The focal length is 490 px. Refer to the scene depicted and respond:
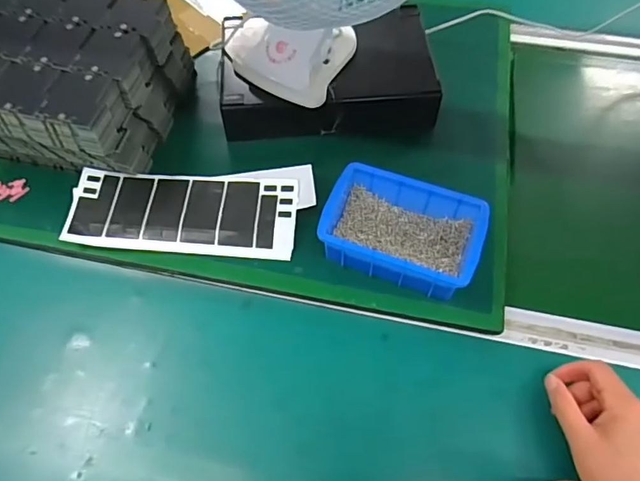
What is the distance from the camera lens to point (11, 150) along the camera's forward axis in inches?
20.79

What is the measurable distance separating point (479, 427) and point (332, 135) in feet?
1.145

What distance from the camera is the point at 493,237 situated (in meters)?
0.524

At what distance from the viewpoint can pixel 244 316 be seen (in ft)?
1.608

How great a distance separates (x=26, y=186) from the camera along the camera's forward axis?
55.7cm

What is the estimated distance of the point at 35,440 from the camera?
1.450 ft

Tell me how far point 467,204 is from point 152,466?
0.380 meters

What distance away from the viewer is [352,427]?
0.454 metres

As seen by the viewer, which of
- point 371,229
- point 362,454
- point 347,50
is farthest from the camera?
point 347,50

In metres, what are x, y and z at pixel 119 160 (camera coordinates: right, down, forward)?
(-0.208, -0.083, 0.503)

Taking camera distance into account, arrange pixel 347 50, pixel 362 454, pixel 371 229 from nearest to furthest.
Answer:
1. pixel 362 454
2. pixel 371 229
3. pixel 347 50

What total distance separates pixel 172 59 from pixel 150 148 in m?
0.109

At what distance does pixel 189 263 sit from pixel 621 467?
40.6 cm

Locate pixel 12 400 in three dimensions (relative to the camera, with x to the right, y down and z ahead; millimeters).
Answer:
(-295, 154, 464)

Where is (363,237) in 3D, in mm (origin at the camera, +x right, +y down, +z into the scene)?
(44, -4, 501)

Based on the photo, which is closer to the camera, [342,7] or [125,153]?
[342,7]

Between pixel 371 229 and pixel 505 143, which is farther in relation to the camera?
pixel 505 143

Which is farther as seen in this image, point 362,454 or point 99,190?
point 99,190

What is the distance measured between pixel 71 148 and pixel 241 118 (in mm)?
183

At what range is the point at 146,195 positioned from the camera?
529 millimetres

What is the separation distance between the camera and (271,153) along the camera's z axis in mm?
595

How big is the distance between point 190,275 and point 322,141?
22.4 centimetres

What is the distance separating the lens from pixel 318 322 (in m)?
0.483
